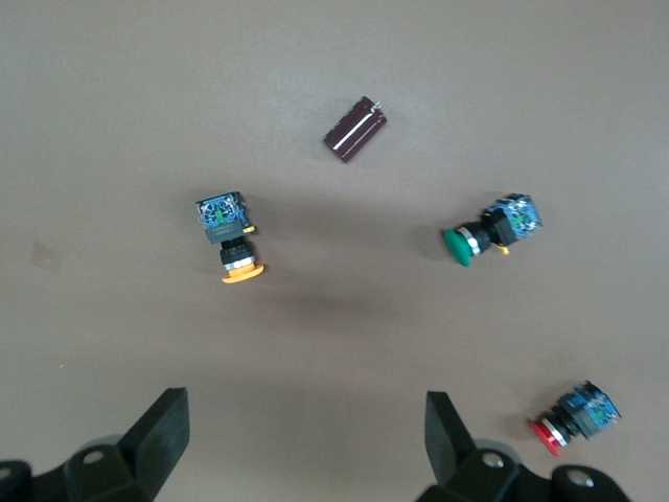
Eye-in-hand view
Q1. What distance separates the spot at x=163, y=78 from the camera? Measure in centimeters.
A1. 35.3

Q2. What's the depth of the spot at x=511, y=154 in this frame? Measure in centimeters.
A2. 36.8

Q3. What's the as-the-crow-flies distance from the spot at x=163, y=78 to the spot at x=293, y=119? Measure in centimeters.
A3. 11.9

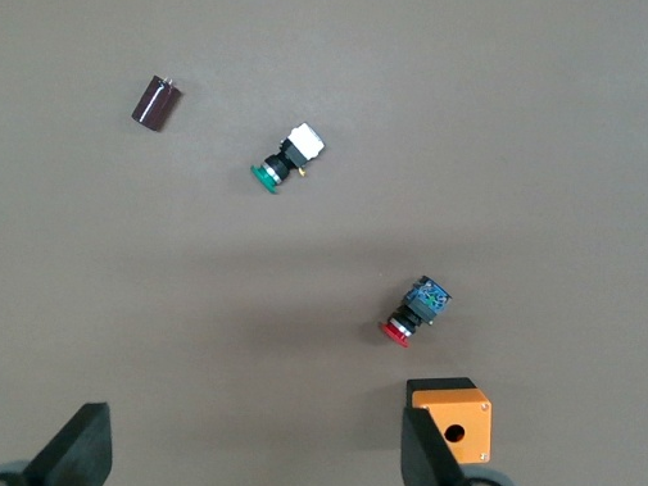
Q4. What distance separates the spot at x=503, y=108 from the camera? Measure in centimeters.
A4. 55.4

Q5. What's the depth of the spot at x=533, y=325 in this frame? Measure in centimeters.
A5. 59.7

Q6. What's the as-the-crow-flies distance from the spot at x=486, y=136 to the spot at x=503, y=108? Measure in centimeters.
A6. 3.5

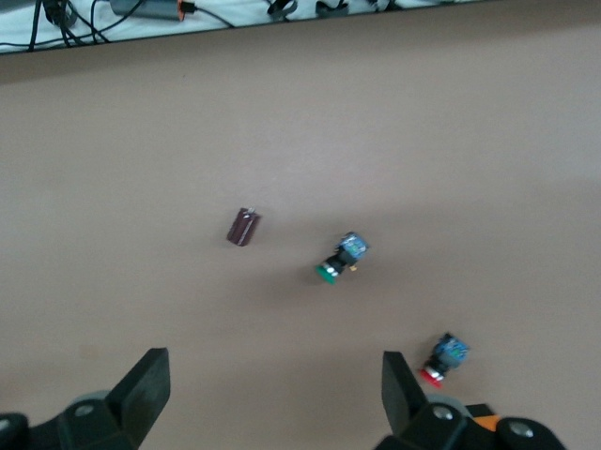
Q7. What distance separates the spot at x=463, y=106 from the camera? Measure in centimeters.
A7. 52.9

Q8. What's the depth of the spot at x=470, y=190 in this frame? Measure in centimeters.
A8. 54.1

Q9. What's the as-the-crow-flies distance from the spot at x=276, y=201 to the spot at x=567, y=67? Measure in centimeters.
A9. 46.7

